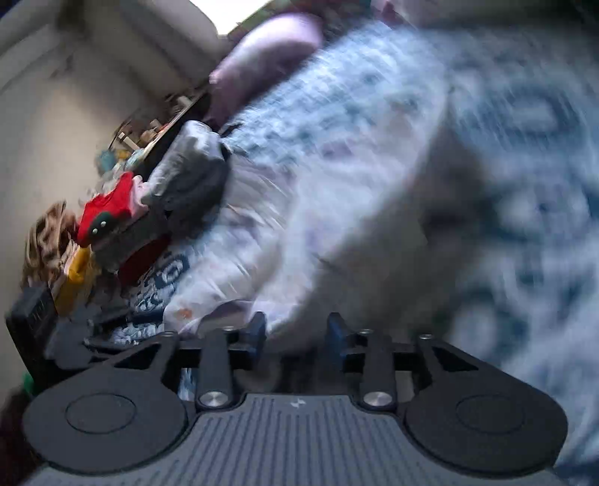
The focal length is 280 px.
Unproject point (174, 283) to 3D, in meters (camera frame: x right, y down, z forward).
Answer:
(-0.229, 0.059, 0.495)

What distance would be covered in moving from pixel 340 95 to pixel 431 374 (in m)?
0.631

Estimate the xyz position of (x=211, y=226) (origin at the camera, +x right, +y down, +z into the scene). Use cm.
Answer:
(-16.5, -5.2, 53.6)

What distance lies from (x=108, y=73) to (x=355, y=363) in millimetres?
2788

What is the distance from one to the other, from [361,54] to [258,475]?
3.181 feet

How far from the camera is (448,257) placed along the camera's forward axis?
0.664 feet

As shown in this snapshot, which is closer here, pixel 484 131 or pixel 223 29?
pixel 484 131

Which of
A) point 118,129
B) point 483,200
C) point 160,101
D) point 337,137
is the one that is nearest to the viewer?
point 483,200

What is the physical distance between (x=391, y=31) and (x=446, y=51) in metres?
0.478

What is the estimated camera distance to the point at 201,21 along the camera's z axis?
129.1 cm

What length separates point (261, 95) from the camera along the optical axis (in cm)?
117.3

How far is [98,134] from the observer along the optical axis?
1641 mm

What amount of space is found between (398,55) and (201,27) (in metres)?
1.569

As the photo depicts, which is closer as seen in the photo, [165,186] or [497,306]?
[497,306]

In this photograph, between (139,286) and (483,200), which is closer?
(483,200)

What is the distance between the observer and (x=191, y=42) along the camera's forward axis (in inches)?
55.82

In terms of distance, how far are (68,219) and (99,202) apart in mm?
907

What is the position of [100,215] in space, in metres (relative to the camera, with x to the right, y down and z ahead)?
(-0.498, -0.095, 0.584)

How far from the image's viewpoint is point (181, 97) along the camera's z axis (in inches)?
64.82

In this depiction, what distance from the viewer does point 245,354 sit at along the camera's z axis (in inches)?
3.48

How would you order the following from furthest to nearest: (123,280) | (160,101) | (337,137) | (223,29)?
1. (160,101)
2. (223,29)
3. (123,280)
4. (337,137)

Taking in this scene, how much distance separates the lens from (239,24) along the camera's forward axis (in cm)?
132.4

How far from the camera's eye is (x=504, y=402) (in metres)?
0.044
